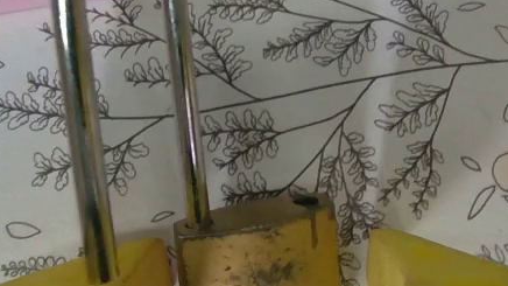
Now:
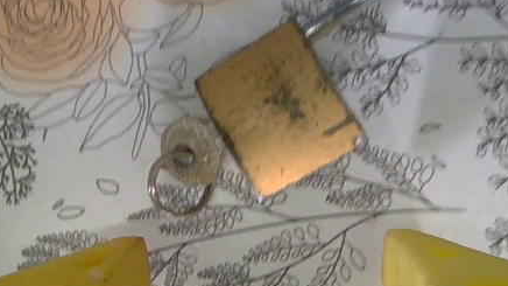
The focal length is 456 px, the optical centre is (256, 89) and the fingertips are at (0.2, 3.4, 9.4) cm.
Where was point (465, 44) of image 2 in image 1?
[196, 118]
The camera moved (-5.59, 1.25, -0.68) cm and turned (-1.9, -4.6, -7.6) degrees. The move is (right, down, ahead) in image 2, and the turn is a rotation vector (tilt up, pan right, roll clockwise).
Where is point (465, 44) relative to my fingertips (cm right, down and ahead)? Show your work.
Same point in image 1: (196, 118)
Lens distortion: small
Without the rotation = (196, 118) rotated by (1.9, 4.6, 7.6) degrees = (231, 97)
Disparity in x = 231 − 465 = -234 px
Pixels from centre = 231 − 256 = -25 px
Depth = (focal length × move right − pixels from centre × move ahead) / disparity = (456 × (-5.59) − (-25) × (-0.68)) / (-234) = (-2549.04 − 17) / (-234) = -2566.04 / (-234) = 11.0 cm
Right of the camera = (x − centre x) × depth / focal length = (465 − 256) × 11.0 / 456 = 5.0 cm
Down from the camera = (y − centre y) × depth / focal length = (44 − 89) × 11.0 / 456 = -1.1 cm
Offset = (right, down, depth) − fingertips = (5.0, -1.1, 11.0) − (0.2, 3.4, 9.4) = (4.8, -4.5, 1.6) cm
Between the fingers? no
